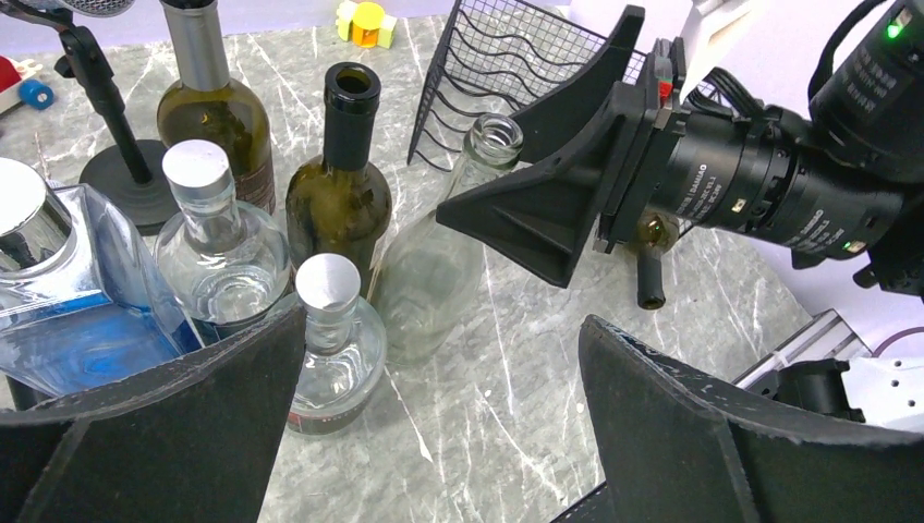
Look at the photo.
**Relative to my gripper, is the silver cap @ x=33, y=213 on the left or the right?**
left

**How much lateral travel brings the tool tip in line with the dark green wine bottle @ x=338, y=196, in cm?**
7.6 cm left

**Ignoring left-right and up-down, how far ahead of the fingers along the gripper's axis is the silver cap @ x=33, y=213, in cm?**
2.8 cm

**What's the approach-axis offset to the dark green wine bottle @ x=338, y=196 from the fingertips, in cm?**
14.8 cm

